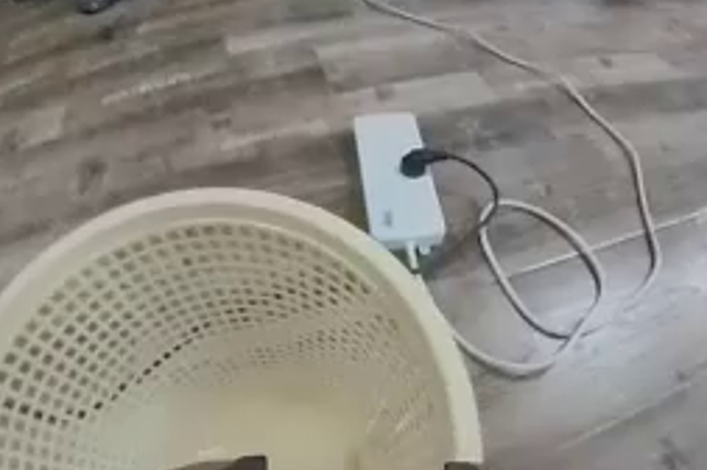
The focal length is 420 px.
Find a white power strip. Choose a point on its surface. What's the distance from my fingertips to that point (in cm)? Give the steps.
Where the fingertips would meet: at (324, 452), depth ≈ 10.7 cm
White power strip: at (392, 177), depth ≈ 54.3 cm
Forward = object depth − fingertip depth = 54.3 − 10.7 = 43.6 cm
Right of the fingertips ≈ 6.2 cm
Down from the fingertips ≈ -15.4 cm
Distance = √(forward² + right² + down²) = √(43.6² + 6.2² + (-15.4)²) = 46.7 cm
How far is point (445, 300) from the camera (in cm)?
48.1
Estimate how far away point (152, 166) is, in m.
0.61
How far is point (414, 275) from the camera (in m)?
0.50
